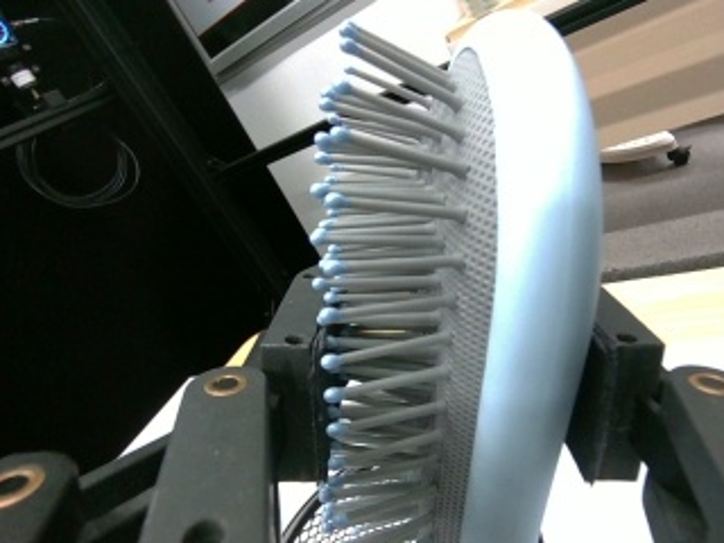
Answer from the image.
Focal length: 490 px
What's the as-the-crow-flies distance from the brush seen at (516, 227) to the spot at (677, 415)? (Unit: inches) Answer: 1.4 inches.
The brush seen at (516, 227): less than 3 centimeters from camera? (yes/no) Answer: No.
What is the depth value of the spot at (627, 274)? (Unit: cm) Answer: 127.3 centimeters.
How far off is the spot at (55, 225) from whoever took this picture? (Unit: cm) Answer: 128.1 centimeters.
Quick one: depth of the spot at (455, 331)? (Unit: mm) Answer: 75 millimeters.
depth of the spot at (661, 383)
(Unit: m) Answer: 0.072 meters.
